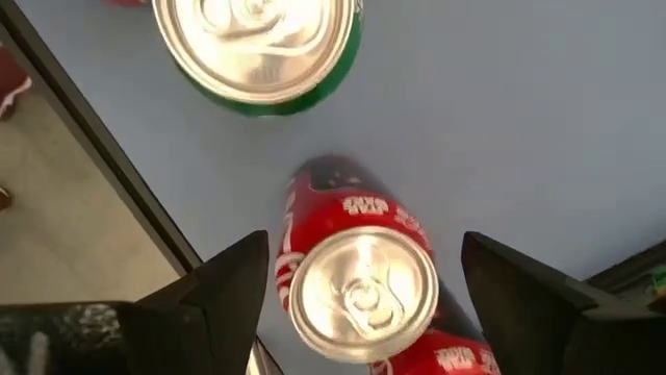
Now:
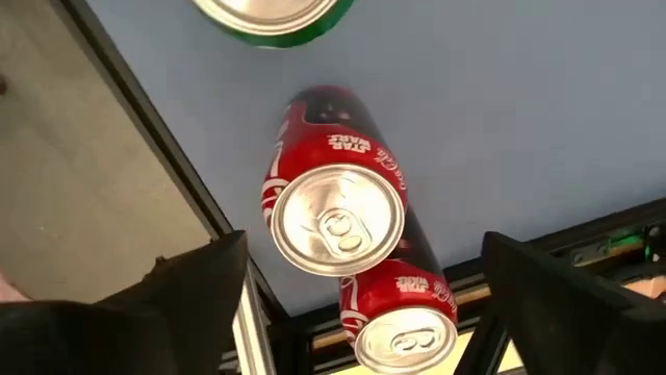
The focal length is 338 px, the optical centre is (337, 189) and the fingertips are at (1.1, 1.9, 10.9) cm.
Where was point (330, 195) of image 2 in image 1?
[351, 265]
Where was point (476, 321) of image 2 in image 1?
out of view
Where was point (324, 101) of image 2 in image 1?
[330, 169]
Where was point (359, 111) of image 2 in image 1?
[368, 176]
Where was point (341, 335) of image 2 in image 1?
out of view
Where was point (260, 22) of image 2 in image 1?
[260, 90]
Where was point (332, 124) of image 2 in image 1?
[343, 188]
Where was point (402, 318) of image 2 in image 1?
out of view
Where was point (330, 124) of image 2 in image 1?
[341, 188]
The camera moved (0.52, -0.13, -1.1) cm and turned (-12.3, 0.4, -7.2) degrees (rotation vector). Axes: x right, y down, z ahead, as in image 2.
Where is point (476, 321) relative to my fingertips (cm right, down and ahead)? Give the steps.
Same point in image 1: out of view, so can't triangulate
Depth ≈ 29.9 cm
Right of the camera ≈ 12.4 cm
Down from the camera ≈ 11.8 cm
From the fingertips = (right, down, depth) - fingertips = (12.4, 11.8, 29.9) - (1.1, 1.9, 10.9) = (11.3, 9.9, 19.0) cm
Between the fingers? no
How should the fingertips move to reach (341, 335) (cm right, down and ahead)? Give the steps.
Same point in image 1: out of view, so can't triangulate
Depth ≈ 30.6 cm
Right of the camera ≈ 0.4 cm
Down from the camera ≈ 13.4 cm
From the fingertips = (right, down, depth) - fingertips = (0.4, 13.4, 30.6) - (1.1, 1.9, 10.9) = (-0.7, 11.5, 19.7) cm
Between the fingers? no
